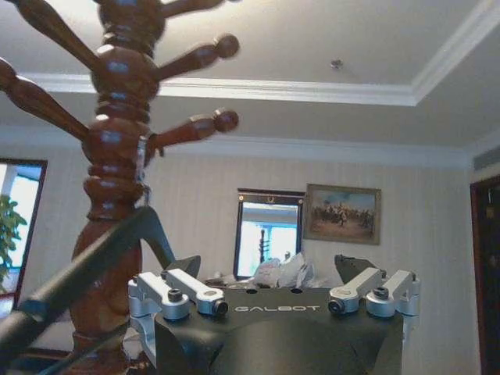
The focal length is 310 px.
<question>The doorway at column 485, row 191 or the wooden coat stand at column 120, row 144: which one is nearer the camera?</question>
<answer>The wooden coat stand</answer>
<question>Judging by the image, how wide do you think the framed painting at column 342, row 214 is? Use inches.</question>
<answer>32.1in</answer>
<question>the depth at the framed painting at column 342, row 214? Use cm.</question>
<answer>340.0cm</answer>
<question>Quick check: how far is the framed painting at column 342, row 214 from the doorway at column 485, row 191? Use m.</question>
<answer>1.495m</answer>
